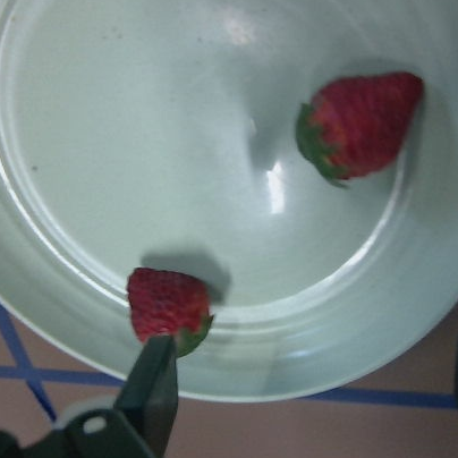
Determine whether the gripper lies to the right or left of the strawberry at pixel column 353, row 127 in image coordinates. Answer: left
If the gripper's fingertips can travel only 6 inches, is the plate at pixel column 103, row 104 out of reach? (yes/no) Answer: No
